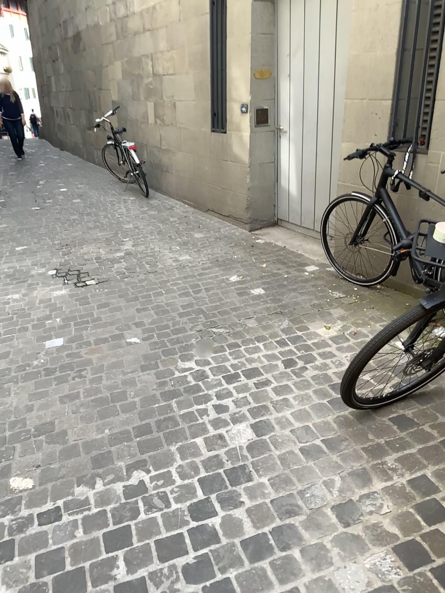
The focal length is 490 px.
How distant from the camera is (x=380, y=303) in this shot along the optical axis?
331 cm

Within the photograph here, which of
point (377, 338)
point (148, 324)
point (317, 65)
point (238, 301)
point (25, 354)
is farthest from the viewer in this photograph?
point (317, 65)

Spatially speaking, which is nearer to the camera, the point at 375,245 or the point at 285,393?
the point at 285,393

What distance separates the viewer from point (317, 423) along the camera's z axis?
2.24 meters

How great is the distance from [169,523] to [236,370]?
1.03 metres

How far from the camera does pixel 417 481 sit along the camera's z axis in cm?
189

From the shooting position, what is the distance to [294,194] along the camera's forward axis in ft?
16.2

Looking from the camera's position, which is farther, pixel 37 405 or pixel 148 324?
pixel 148 324

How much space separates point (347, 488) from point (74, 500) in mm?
1061

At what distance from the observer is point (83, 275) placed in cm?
419

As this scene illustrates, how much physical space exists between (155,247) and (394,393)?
306cm

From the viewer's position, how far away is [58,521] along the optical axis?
1.84m

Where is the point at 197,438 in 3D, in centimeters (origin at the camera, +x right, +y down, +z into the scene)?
(-11, 67, 222)

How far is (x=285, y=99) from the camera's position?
4734mm

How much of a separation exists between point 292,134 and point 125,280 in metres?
2.16

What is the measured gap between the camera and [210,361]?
9.22 ft

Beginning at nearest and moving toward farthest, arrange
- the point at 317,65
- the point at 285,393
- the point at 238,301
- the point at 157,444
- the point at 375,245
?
the point at 157,444 → the point at 285,393 → the point at 238,301 → the point at 375,245 → the point at 317,65

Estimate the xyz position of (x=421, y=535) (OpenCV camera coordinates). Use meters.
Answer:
(0.68, 0.84, 1.68)

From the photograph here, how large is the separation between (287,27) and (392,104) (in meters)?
1.73

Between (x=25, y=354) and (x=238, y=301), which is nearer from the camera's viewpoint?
(x=25, y=354)

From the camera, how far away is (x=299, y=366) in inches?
106

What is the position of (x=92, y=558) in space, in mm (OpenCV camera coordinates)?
(-443, 923, 1696)

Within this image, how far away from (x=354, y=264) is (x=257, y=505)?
7.80ft
